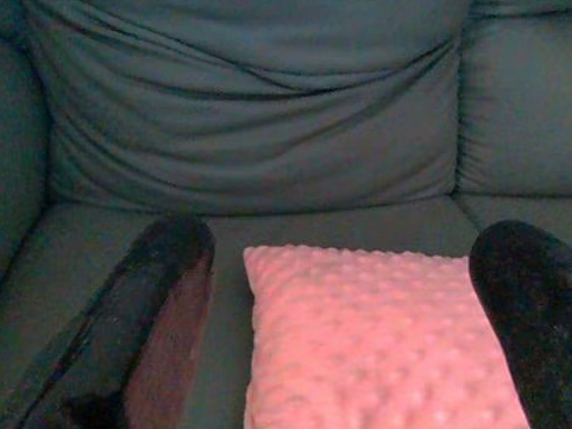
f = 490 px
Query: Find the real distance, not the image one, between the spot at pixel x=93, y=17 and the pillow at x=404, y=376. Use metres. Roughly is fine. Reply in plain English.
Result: Measured in 3D, the distance from the spot at pixel x=93, y=17 to the pillow at x=404, y=376 is 0.42m.
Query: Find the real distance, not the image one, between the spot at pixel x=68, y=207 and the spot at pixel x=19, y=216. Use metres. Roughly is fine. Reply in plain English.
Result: Measured in 3D, the distance from the spot at pixel x=68, y=207 to the spot at pixel x=19, y=216 is 0.07m.
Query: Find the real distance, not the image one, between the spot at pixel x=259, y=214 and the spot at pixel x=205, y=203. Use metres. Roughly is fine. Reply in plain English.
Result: Measured in 3D, the distance from the spot at pixel x=259, y=214 to the spot at pixel x=205, y=203 is 0.06m.
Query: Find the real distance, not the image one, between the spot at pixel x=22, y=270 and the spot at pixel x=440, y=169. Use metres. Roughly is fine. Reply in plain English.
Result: Measured in 3D, the distance from the spot at pixel x=22, y=270 to the spot at pixel x=440, y=169 is 0.49m.
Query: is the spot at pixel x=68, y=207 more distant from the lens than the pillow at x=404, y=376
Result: yes
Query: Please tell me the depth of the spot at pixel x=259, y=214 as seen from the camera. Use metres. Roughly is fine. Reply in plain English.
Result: The distance from the camera to the spot at pixel x=259, y=214 comes out to 0.56m.
